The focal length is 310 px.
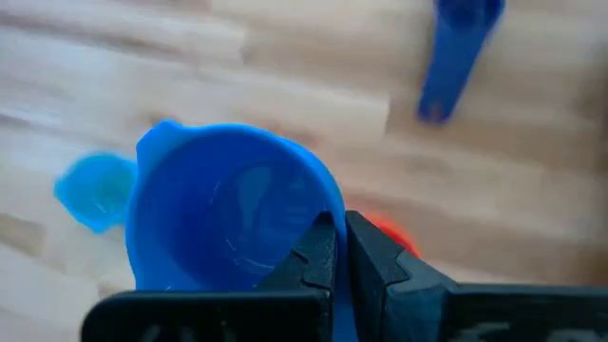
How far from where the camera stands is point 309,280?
0.060 meters

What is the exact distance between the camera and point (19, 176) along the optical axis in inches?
11.89

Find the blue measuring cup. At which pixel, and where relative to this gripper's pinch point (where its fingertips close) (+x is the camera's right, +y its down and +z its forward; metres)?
[229, 223], offset (-0.049, 0.006, 0.037)

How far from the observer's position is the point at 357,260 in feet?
0.256

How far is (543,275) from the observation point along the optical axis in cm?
24.6

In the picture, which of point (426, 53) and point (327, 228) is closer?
point (327, 228)

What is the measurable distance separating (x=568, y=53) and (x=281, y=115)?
0.255 meters

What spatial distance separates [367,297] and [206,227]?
0.304 feet

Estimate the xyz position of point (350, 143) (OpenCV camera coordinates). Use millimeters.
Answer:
(36, -25, 273)

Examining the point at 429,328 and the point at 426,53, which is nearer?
the point at 429,328

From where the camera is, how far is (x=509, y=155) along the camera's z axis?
0.850ft

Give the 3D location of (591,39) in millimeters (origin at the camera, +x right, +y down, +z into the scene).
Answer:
(242, -114, 263)

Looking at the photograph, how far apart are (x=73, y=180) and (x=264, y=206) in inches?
8.44

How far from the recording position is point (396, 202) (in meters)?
0.264

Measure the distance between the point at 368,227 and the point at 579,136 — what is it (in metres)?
0.270

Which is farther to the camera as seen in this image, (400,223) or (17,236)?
(17,236)

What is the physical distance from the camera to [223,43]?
29.6cm

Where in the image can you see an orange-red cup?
(394, 233)

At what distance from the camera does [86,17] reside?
0.315m
